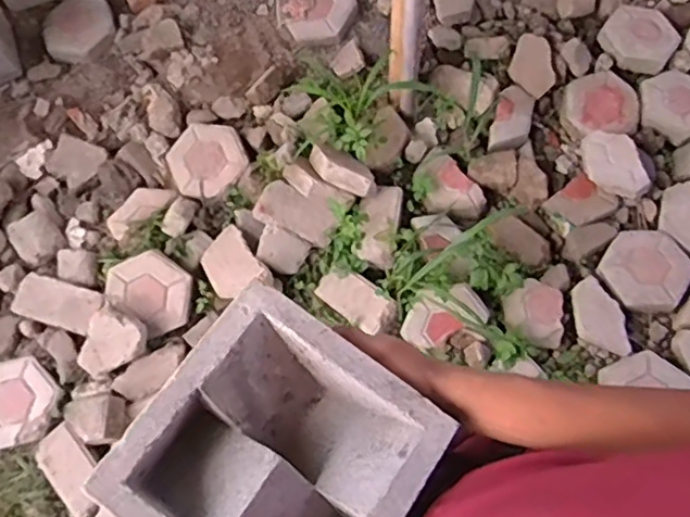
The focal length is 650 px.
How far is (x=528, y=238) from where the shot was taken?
1.632 meters

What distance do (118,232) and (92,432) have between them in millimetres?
501

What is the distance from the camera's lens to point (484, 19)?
6.112 ft

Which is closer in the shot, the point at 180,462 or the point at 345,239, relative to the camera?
the point at 180,462

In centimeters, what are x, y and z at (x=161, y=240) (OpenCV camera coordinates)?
(-47.4, -4.6, 167.8)

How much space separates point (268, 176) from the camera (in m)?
1.670

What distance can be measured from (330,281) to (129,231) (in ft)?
1.738

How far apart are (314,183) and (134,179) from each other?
0.505 m

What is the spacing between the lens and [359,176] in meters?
1.603

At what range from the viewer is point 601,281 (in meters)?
1.613

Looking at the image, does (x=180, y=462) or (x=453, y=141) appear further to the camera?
(x=453, y=141)

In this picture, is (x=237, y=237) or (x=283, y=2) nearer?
(x=237, y=237)

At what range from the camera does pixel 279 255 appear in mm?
1630

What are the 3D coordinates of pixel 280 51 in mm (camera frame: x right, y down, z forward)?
(-184, -593, 1857)

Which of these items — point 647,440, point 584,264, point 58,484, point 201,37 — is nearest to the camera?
point 647,440

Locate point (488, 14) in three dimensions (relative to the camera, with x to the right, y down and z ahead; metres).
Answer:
(0.415, -0.706, 1.865)

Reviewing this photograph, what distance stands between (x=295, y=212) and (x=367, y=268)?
0.233 m

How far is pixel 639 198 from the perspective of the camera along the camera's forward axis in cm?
166.7

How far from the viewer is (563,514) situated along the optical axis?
0.317 m

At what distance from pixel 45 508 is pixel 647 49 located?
1.959m

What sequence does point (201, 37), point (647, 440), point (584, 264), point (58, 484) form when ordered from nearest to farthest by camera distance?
point (647, 440), point (58, 484), point (584, 264), point (201, 37)

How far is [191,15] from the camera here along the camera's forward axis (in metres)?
1.906

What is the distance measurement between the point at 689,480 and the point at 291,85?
1.628 meters
